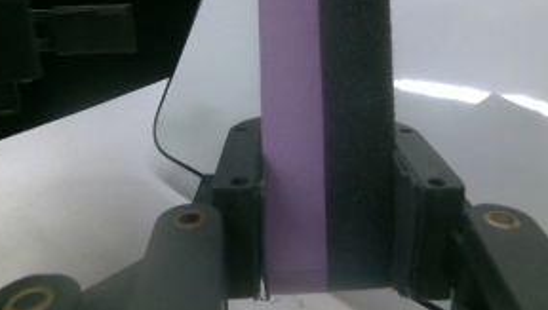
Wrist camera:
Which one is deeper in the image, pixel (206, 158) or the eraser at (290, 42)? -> pixel (206, 158)
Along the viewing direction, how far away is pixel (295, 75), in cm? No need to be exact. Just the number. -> 9
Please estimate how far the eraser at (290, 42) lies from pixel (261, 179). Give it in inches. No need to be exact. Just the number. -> 1
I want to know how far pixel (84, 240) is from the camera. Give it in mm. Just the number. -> 294
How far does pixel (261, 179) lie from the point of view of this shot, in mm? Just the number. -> 84
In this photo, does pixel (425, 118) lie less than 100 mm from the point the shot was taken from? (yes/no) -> No
